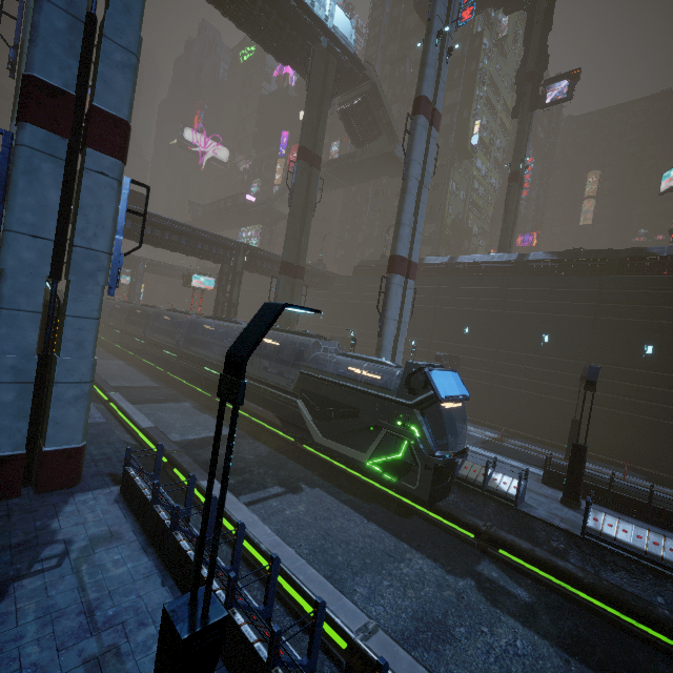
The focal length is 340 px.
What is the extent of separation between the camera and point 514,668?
7.19 m

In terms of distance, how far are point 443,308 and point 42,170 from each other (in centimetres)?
2828

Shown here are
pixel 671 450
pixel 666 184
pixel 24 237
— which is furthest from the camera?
pixel 666 184

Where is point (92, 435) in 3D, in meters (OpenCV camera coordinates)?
(-9.44, 3.84, 12.99)

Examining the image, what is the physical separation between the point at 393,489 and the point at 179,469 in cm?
812

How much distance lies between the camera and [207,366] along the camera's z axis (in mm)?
23359

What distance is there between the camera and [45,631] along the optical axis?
537cm

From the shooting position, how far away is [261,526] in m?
9.55

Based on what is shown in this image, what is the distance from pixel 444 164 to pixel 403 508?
45021mm

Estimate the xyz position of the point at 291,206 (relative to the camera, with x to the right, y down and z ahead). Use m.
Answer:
(-3.49, -10.14, 26.27)

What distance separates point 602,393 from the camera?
22.5 metres

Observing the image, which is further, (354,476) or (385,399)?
(354,476)

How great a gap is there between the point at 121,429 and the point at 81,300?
10.2 m

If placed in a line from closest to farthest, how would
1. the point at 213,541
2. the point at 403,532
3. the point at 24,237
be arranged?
the point at 213,541 → the point at 24,237 → the point at 403,532

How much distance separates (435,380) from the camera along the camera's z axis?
478 inches

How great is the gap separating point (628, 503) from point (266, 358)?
17396 millimetres

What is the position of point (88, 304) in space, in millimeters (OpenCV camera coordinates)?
(-6698, -867, 9102)

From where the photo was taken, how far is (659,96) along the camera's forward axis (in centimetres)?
6706

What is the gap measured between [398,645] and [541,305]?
987 inches

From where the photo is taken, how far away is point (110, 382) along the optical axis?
25.8 metres

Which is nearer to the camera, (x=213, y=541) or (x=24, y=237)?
(x=213, y=541)

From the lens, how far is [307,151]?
2634cm

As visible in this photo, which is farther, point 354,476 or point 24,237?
point 354,476
